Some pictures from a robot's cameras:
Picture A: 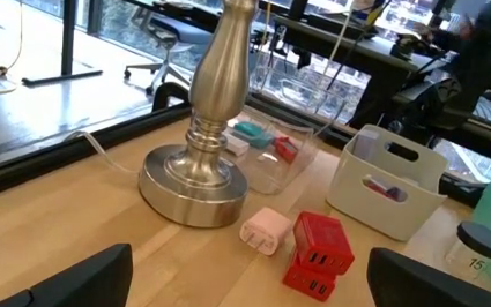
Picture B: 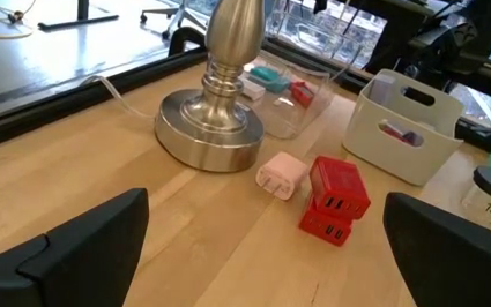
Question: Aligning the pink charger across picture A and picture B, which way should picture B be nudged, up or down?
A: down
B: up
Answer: A

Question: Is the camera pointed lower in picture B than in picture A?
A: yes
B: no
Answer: A

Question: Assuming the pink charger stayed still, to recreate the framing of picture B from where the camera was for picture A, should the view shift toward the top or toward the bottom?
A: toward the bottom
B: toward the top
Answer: A

